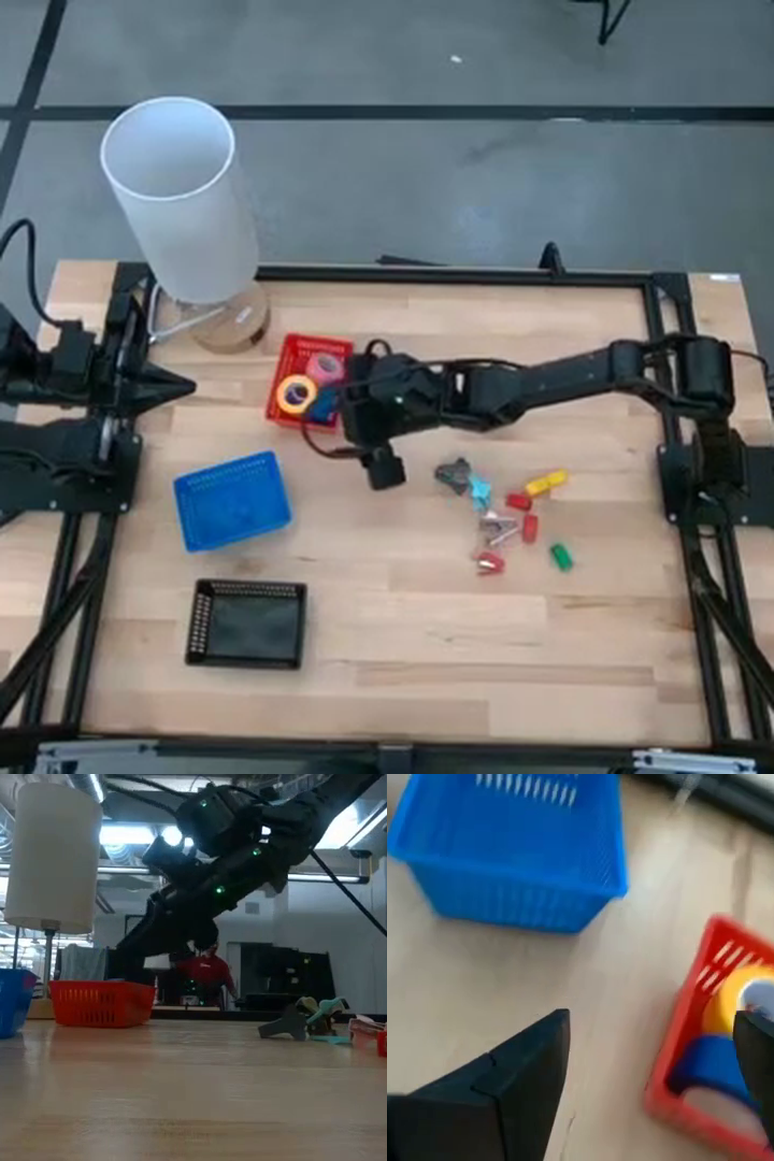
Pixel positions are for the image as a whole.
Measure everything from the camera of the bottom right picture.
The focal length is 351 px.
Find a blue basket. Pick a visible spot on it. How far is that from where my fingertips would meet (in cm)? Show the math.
Where the fingertips would meet: at (657, 1026), depth ≈ 10.9 cm
Blue basket: at (513, 848), depth ≈ 24.5 cm
Forward = object depth - fingertip depth = 24.5 - 10.9 = 13.6 cm
Right of the fingertips ≈ -8.8 cm
Down from the fingertips ≈ -10.2 cm
Total distance = sqrt(forward^2 + right^2 + down^2) = sqrt(13.6^2 + (-8.8)^2 + (-10.2)^2) = 19.1 cm
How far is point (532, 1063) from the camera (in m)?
0.07
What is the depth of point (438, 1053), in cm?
16.5
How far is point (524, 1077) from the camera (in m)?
0.07
